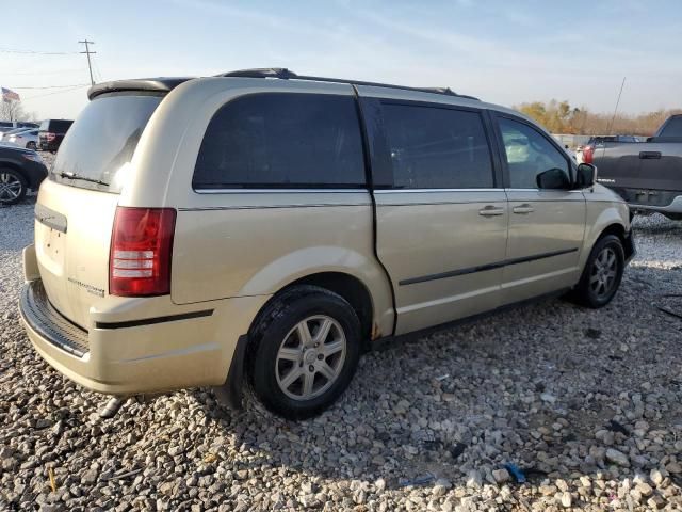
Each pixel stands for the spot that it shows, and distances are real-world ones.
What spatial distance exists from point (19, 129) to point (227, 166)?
35700mm

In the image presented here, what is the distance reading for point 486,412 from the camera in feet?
10.4

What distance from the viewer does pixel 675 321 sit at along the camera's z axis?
4617 mm

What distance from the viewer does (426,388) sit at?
344cm

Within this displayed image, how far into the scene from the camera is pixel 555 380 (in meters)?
3.56

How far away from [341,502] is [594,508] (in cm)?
114

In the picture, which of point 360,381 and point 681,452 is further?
point 360,381

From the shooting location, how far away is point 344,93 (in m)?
3.03

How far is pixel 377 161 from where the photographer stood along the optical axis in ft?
10.1

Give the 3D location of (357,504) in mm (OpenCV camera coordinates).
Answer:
(75, 1129, 2420)

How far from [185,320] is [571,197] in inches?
130

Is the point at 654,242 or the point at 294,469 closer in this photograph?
the point at 294,469

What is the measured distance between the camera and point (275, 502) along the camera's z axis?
241 centimetres

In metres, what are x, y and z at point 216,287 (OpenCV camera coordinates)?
(-0.58, 0.15, 2.47)

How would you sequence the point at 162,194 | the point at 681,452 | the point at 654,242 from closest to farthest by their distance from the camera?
the point at 162,194 < the point at 681,452 < the point at 654,242

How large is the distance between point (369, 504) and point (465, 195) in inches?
78.4

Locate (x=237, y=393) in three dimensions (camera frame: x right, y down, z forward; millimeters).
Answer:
(-532, 701, 2721)

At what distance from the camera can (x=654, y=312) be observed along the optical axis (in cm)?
486

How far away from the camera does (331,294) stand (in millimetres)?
2941

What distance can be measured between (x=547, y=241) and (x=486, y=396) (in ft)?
4.78

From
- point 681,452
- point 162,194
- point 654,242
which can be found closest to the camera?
point 162,194

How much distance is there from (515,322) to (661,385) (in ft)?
4.14

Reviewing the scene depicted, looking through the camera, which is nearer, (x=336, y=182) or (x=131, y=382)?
(x=131, y=382)
